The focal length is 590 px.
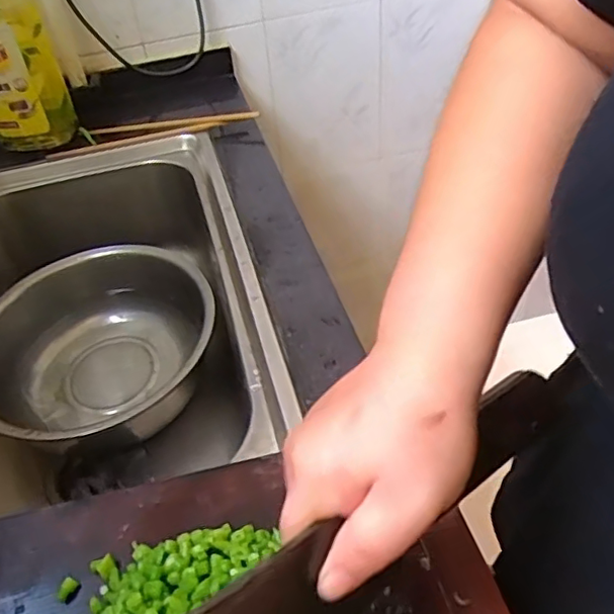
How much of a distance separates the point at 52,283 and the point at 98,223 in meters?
0.14

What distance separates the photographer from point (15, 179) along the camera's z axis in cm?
77.3

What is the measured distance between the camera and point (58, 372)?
732 millimetres

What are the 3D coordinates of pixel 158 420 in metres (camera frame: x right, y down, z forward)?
(-0.167, 0.127, 0.660)

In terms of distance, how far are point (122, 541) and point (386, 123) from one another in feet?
3.15

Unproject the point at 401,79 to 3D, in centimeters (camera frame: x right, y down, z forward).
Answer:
(17.3, -41.9, 108.1)

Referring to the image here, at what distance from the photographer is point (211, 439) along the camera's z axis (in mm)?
685

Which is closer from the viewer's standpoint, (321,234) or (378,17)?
(378,17)

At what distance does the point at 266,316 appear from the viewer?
0.53 metres

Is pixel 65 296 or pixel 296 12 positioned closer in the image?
pixel 65 296

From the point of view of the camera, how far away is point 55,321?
779 millimetres

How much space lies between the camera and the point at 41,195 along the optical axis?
795 millimetres

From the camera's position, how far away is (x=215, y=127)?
81.4 cm

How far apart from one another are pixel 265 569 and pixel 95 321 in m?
0.61

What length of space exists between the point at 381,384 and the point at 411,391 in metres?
0.01

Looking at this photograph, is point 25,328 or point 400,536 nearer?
point 400,536

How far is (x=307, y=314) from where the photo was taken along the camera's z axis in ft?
1.74

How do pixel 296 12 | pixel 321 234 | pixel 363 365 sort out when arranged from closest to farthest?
1. pixel 363 365
2. pixel 296 12
3. pixel 321 234

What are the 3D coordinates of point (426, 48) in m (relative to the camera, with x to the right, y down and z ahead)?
(0.216, -0.469, 1.065)

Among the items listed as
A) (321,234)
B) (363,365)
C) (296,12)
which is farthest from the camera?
(321,234)

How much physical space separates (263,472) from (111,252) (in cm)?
48.2

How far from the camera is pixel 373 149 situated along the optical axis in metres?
1.16

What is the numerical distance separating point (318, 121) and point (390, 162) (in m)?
0.21
